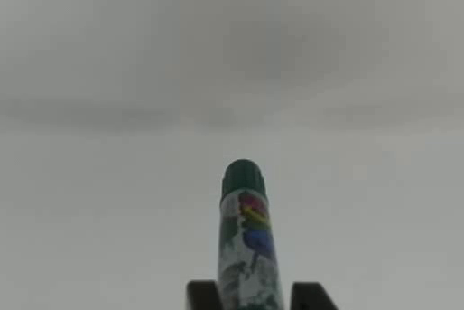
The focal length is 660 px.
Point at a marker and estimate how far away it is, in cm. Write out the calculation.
Position in the image: (246, 255)
Edges: (217, 277), (277, 268)
Span in pixels = √((277 − 217)² + (277 − 268)²) = 61 px
Actual span ≈ 1.7 cm
Distance from the camera = focal length × actual span / span in pixels = 660 × 1.7 / 61 = 18.4 cm
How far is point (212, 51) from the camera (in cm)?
27.3
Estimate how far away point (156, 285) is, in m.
0.432
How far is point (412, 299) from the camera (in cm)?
41.2
